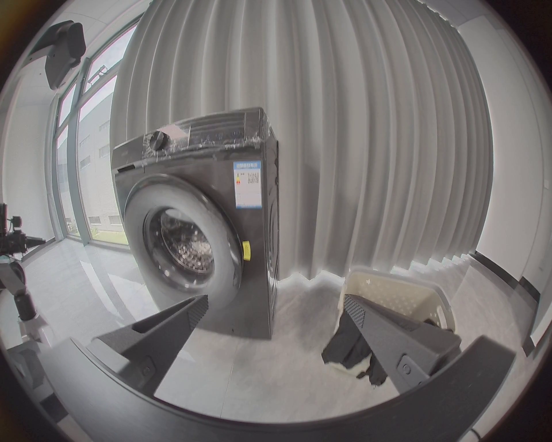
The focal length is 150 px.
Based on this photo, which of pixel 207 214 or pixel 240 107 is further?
pixel 240 107

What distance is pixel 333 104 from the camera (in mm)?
639

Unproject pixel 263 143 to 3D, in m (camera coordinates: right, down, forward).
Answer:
(-0.030, -0.176, 0.316)

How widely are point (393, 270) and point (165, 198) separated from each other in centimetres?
139.8

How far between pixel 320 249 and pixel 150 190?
34.11 inches

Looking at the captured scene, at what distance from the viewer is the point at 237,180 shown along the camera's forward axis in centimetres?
34.4

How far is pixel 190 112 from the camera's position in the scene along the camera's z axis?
67.7 cm

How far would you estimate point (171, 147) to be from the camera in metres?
0.32

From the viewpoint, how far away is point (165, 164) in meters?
0.34

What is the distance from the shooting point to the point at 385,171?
2.301 ft

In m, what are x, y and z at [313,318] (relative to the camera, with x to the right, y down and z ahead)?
(0.189, 0.498, 0.671)

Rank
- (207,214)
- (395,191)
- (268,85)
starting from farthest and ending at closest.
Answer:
(395,191) → (268,85) → (207,214)

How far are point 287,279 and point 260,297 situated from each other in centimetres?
53.3

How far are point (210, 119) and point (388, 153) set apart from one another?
867mm

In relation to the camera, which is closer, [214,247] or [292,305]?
[214,247]

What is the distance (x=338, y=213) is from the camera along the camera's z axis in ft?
2.77

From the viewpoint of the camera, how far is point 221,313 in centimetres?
50.1

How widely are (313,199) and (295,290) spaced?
56.3 cm

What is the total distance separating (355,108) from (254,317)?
3.515 feet

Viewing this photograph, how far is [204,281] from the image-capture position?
0.46 metres

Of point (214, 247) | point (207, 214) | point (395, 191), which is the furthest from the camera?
point (395, 191)

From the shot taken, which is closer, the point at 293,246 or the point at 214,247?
the point at 214,247

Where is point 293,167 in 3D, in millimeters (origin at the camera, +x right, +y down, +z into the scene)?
(91, -280, 756)
